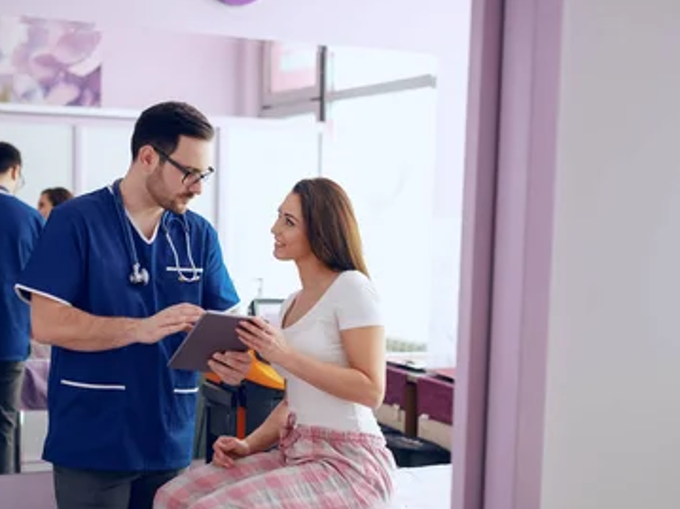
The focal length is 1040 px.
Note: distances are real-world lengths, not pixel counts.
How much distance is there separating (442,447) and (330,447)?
1.33m

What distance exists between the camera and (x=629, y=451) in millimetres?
1616

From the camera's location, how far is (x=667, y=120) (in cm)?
161

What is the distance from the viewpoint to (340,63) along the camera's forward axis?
3866 millimetres

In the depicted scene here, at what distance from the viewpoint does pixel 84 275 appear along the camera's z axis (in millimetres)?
2436

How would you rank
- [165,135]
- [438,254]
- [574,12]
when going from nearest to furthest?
[574,12] → [165,135] → [438,254]

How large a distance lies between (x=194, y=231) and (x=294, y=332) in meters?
0.37

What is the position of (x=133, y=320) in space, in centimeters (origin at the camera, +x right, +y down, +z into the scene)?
(-48, 15, 240)

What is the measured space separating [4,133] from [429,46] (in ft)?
5.36

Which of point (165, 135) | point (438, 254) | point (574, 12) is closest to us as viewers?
point (574, 12)

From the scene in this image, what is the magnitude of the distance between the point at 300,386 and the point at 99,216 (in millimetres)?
648

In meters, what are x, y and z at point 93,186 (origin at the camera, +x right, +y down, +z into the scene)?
(-0.84, -0.23, 3.49)

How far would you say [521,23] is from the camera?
4.74ft

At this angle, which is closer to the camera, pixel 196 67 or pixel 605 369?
pixel 605 369

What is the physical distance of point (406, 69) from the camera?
4.02m

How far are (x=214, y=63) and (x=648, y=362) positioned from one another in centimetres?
237

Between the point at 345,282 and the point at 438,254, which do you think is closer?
the point at 345,282

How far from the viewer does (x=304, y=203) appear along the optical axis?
8.73 ft

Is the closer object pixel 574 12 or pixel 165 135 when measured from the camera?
pixel 574 12

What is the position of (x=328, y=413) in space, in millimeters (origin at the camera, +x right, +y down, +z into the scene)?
(-28, 390, 2542)

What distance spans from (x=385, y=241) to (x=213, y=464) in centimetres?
170

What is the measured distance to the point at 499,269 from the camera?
4.87 ft

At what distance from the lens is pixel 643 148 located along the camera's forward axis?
62.2 inches
